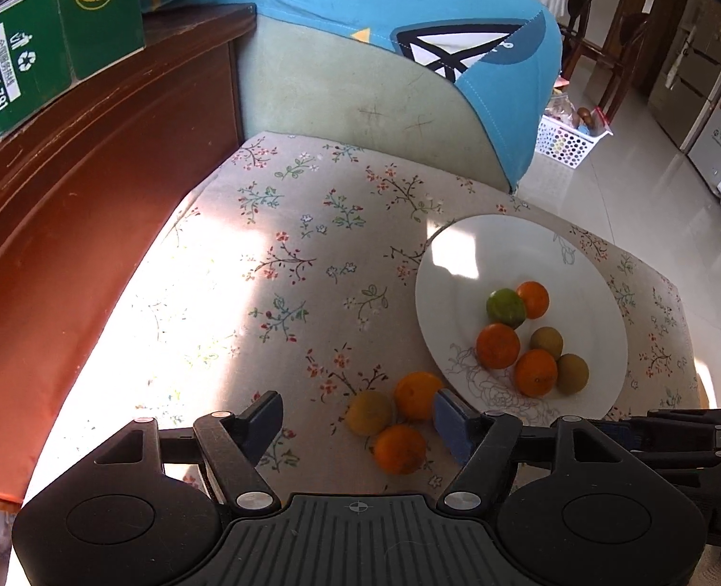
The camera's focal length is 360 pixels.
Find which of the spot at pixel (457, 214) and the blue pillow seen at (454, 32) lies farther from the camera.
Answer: spot at pixel (457, 214)
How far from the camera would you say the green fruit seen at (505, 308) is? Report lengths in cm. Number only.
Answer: 24.2
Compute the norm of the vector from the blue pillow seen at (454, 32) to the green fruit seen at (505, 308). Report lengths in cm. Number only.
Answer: 24.0
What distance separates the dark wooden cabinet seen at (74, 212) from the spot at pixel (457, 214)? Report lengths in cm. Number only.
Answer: 32.3
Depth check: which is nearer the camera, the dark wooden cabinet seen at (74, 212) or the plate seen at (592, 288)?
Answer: dark wooden cabinet
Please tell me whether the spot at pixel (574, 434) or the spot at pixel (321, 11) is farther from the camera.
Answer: spot at pixel (321, 11)
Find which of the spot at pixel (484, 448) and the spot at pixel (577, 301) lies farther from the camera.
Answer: spot at pixel (577, 301)
